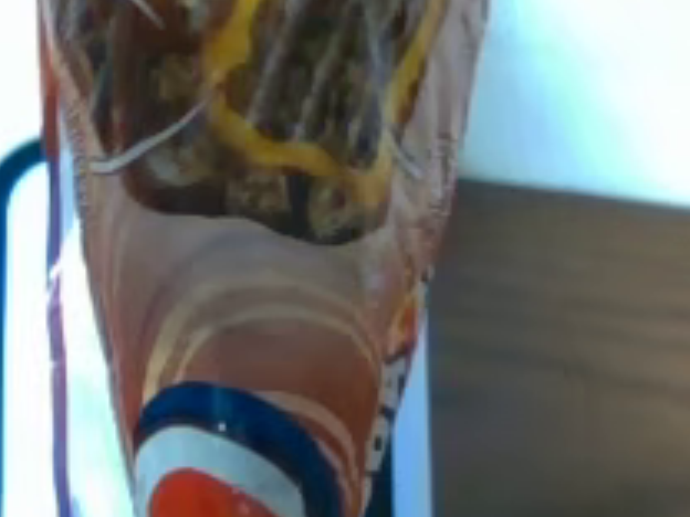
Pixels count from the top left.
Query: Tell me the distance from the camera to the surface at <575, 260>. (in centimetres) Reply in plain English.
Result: The camera is separated from the surface at <575, 260> by 30.7 cm.
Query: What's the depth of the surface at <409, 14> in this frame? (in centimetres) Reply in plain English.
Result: In this image, the depth of the surface at <409, 14> is roughly 7.7 cm.
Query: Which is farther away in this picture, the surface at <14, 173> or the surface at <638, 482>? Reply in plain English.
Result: Between the surface at <638, 482> and the surface at <14, 173>, the one that lies farther from the camera is the surface at <638, 482>.
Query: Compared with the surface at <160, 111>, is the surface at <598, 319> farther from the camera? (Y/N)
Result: Y.
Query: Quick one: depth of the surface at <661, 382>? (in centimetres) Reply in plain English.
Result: The surface at <661, 382> lies at roughly 29.1 cm from the camera.
